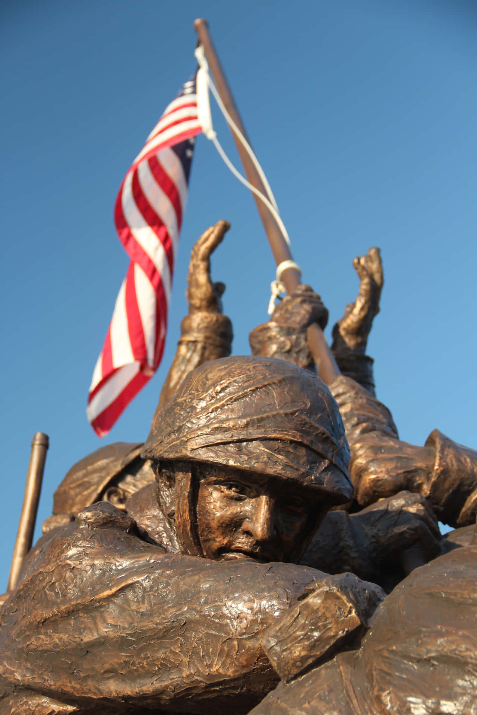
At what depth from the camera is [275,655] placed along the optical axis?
1538 mm

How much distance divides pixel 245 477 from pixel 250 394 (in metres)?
0.26

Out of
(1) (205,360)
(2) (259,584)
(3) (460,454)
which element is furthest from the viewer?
(1) (205,360)

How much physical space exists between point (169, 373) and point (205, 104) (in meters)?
4.20

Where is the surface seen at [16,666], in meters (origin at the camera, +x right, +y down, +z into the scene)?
(-0.63, 0.88, 2.12)

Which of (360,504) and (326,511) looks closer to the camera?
(326,511)

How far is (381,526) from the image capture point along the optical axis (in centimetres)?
302

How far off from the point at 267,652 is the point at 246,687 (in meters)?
0.24

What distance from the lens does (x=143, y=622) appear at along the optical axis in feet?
6.06

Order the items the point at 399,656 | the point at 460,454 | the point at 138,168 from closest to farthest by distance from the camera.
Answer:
the point at 399,656 → the point at 460,454 → the point at 138,168

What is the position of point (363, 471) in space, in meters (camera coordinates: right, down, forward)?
(0.57, 0.52, 3.39)

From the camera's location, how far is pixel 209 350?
4883 millimetres

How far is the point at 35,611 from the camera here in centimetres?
211

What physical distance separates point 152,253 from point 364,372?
9.99 ft

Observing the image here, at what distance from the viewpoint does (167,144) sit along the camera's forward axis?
25.0 ft

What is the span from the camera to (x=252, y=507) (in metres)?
2.25

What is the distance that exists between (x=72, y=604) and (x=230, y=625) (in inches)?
20.6

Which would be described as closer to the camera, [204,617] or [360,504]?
[204,617]

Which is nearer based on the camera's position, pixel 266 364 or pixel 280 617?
pixel 280 617

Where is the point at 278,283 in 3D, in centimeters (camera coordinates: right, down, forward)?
(31, -57, 569)

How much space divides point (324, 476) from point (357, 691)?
0.85m

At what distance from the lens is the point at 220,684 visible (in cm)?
174

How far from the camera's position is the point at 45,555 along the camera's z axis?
2240 millimetres
